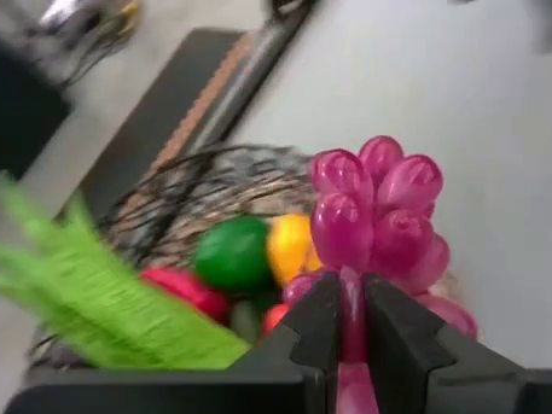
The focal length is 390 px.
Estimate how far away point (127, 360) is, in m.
0.28
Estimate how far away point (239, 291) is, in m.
0.34
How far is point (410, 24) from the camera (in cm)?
47.8
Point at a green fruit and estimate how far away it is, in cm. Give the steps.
Pixel: (230, 255)
Opposite edges: (230, 220), (232, 295)
Span in the image = sqrt((232 - 230)^2 + (295 - 220)^2) = 75 px
Physical span: about 6.6 cm
Depth = focal length * physical span / span in the image = 390 * 6.6 / 75 = 34.3 cm
